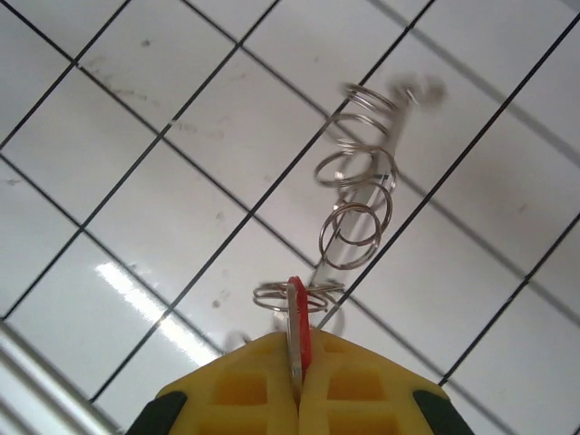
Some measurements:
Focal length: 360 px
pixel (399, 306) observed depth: 11.0 in.
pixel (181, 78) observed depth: 11.7 in.
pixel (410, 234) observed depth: 11.2 in.
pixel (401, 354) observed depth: 11.0 in.
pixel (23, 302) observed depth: 11.4 in.
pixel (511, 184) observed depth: 11.1 in.
